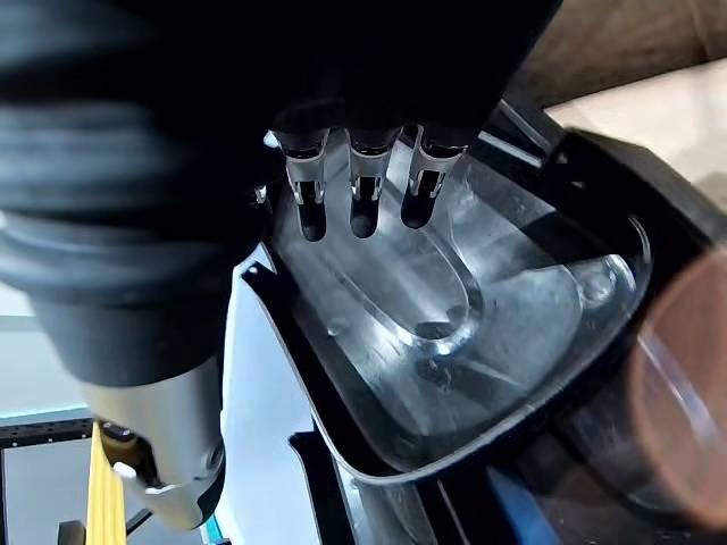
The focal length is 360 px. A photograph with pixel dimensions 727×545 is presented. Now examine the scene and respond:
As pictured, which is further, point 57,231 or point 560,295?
point 560,295

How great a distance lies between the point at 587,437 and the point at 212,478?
14.0 centimetres

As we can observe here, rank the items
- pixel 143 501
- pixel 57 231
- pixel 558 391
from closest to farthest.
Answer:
pixel 57 231 → pixel 143 501 → pixel 558 391

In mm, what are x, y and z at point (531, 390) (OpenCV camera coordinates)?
(79, 42, 154)

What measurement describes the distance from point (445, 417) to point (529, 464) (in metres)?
0.040

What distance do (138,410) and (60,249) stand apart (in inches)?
1.42

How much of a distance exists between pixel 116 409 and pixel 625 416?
0.167 m

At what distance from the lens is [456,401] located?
178mm

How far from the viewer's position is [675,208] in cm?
11.7

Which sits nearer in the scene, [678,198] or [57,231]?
[57,231]

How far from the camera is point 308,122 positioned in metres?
0.081

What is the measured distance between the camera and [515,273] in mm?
170

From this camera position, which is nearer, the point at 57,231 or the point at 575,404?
the point at 57,231

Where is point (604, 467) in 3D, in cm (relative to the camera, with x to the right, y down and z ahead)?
(10.0, 6.7, 13.8)

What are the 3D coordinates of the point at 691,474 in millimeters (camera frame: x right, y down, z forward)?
(120, 63, 123)

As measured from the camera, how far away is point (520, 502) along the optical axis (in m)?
0.152

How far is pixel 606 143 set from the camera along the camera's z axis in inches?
5.19

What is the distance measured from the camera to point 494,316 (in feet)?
0.573

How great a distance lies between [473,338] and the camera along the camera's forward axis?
18.1cm

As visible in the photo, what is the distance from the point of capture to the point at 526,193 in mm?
164

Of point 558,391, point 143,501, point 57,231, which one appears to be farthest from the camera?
point 558,391

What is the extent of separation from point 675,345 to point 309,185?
151 mm

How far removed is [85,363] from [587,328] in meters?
0.160
